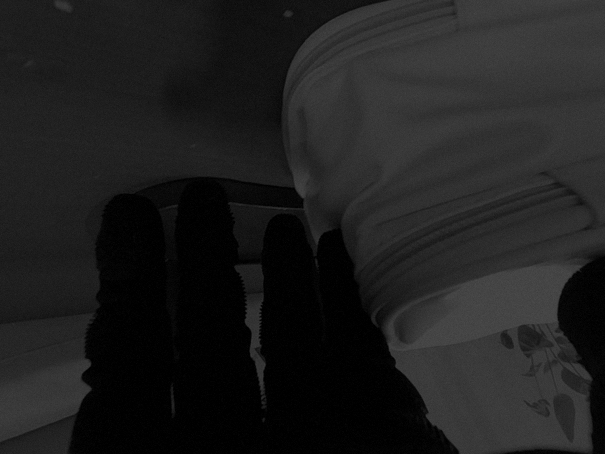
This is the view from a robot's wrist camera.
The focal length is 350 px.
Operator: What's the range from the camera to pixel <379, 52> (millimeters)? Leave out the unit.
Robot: 108
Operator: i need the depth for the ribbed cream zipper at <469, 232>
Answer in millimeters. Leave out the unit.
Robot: 99
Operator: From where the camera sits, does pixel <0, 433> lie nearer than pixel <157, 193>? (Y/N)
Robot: N.
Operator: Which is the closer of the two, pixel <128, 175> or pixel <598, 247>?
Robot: pixel <598, 247>
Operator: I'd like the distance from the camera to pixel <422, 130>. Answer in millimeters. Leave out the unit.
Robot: 106
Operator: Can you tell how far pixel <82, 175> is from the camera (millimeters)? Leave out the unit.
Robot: 152
